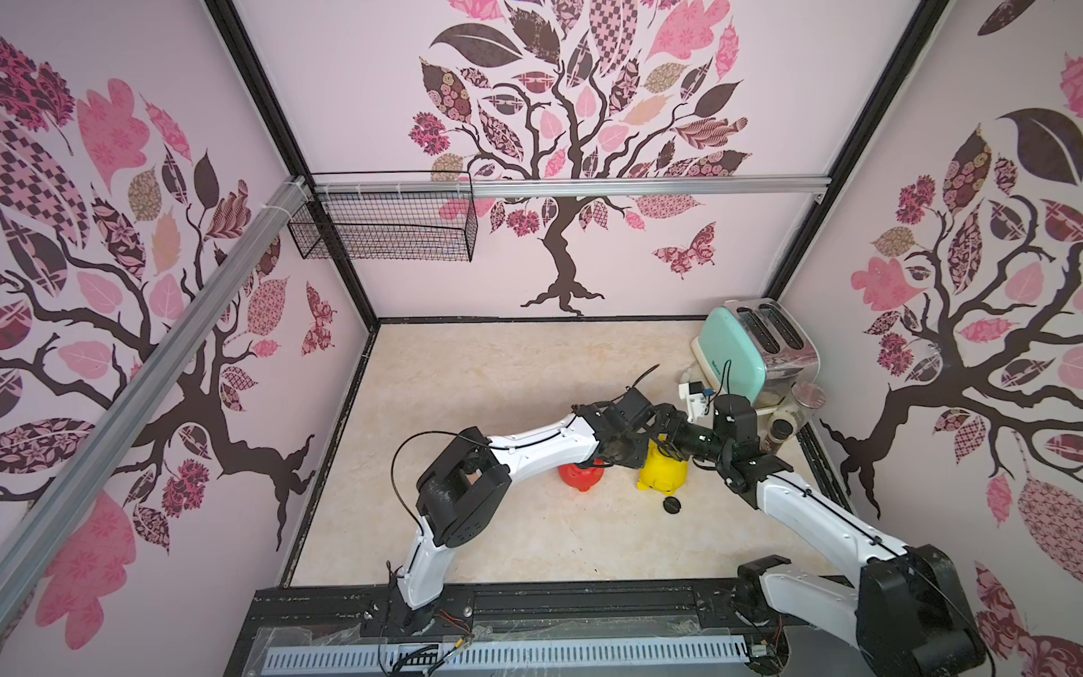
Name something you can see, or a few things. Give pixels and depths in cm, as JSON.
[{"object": "white slotted cable duct", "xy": [367, 658], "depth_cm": 70.7}, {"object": "glass spice jar", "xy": [805, 397], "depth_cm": 87.8}, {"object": "black wire basket", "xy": [376, 217], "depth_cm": 96.8}]
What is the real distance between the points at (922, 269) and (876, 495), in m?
0.471
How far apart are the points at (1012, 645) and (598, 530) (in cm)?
64.2
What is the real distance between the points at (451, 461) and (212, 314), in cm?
46.9
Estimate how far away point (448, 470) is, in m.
0.514
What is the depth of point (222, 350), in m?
0.704
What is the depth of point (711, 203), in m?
1.017
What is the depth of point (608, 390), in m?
1.077
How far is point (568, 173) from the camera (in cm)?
94.4
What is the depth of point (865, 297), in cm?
87.9
